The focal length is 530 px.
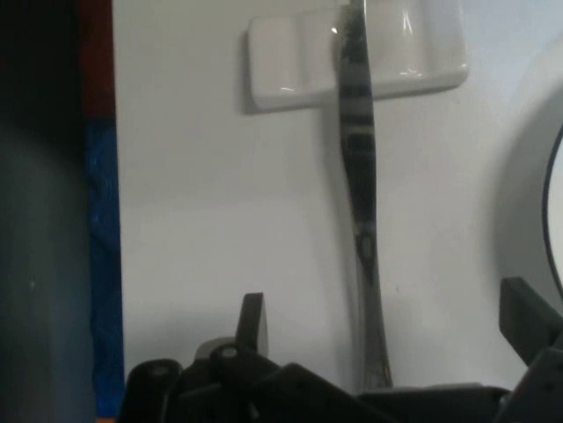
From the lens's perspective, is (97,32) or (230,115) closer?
(230,115)

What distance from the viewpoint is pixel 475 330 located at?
0.874 ft

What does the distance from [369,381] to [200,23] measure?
204 millimetres

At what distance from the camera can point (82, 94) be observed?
52.8 centimetres

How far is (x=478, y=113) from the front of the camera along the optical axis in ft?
0.871

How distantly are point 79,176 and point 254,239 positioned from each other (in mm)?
316

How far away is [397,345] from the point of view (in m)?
0.270

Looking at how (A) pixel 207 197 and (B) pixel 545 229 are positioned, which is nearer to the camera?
(B) pixel 545 229

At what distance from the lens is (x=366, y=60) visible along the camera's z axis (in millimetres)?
252

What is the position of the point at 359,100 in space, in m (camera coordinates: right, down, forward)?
(0.037, -0.053, 0.257)

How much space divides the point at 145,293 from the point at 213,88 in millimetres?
115

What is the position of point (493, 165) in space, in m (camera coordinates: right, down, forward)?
(0.105, -0.023, 0.265)

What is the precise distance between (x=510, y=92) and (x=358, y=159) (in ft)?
0.267

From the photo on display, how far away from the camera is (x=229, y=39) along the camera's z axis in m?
0.280

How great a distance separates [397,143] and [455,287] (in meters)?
0.078

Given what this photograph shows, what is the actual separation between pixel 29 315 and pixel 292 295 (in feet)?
0.979

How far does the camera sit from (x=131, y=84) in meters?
0.287

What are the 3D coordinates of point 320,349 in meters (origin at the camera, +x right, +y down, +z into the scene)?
(0.020, 0.071, 0.275)

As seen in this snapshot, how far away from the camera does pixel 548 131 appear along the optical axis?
26.2 centimetres

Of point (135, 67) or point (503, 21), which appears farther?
point (135, 67)

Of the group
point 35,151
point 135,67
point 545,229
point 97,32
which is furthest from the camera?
point 97,32

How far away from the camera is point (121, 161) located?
28.7cm

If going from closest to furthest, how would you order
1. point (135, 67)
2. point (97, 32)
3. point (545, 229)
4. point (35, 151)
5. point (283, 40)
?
point (545, 229) < point (283, 40) < point (135, 67) < point (35, 151) < point (97, 32)
